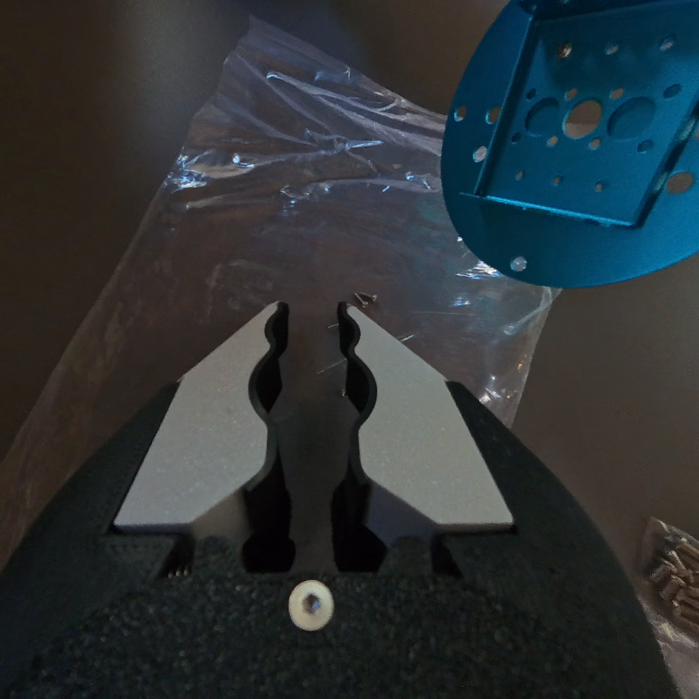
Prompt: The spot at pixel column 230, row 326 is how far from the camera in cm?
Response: 15.3 cm

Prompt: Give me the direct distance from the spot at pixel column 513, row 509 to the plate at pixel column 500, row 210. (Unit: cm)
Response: 8.2 cm

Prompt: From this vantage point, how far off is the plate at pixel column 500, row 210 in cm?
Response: 11.2 cm

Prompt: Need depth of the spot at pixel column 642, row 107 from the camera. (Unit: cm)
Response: 8.6 cm

